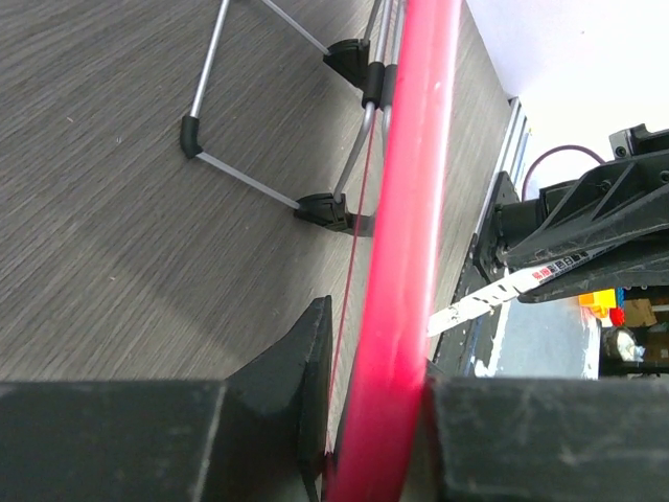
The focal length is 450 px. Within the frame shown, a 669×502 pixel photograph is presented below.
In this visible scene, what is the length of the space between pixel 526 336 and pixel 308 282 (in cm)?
46.2

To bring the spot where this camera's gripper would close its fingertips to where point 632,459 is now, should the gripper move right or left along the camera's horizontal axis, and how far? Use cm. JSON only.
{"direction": "right", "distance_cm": 1.8}

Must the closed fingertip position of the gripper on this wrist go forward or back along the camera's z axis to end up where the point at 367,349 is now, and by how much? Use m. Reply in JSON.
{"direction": "back", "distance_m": 0.096}

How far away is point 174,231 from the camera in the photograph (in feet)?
0.893

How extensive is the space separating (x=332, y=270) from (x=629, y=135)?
225 millimetres

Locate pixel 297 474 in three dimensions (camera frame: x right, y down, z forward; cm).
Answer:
(-0.5, 3.0, 6.0)

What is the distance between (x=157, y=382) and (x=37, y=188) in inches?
9.10

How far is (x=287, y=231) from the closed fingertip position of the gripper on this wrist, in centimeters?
19.9

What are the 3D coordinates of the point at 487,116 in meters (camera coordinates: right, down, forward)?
(0.238, -0.209, 0.693)

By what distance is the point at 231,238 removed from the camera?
0.303m

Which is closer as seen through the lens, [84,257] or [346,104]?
[84,257]

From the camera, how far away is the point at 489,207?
25.14 inches

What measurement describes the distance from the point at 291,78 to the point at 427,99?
331 mm

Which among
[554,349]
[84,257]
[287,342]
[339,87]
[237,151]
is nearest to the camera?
[287,342]

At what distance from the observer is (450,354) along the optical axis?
1.621 feet

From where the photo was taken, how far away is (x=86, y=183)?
0.783 ft

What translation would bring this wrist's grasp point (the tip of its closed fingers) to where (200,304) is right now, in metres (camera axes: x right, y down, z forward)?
(-0.084, 0.014, 0.129)

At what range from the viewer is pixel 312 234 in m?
0.361

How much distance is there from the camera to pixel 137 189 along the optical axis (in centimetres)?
25.9

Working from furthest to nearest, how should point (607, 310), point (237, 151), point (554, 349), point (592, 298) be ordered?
point (607, 310)
point (592, 298)
point (554, 349)
point (237, 151)

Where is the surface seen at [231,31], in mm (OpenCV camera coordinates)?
(-74, -159, 329)

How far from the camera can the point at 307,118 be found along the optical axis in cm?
37.7

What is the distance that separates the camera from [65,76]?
0.784ft

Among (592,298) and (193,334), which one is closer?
(193,334)

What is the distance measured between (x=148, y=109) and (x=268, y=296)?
0.141 metres

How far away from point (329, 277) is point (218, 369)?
0.401 feet

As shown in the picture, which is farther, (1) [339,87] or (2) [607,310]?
(2) [607,310]
